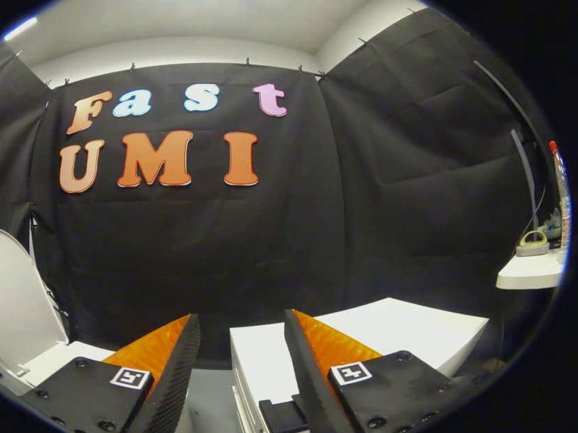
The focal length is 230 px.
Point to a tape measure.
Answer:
(531,243)

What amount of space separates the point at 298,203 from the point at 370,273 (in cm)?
57.1

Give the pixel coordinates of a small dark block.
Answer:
[283,415]

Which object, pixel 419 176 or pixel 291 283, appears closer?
pixel 419 176

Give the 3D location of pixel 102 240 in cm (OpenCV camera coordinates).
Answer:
(-96.2, 13.8, 88.9)

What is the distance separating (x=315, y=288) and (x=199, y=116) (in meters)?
1.259

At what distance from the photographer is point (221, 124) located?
3.598ft

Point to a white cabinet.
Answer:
[401,326]

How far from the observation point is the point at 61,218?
812mm

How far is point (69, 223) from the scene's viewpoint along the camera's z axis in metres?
0.826

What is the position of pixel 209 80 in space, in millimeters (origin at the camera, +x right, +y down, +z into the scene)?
(-439, -993, 1120)

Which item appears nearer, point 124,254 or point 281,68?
point 124,254

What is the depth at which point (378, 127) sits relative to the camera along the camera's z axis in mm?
1060

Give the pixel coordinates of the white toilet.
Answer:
(52,361)

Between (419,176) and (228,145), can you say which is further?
(228,145)

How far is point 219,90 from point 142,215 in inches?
37.60

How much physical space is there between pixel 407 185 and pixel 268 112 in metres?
0.874

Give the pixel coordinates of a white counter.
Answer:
(529,271)

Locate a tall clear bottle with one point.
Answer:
(561, 188)

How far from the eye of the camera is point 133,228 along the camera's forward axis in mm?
939

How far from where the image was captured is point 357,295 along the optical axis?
1167 mm

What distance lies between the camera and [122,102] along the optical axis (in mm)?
935

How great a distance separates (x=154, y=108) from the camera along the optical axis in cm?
99.5
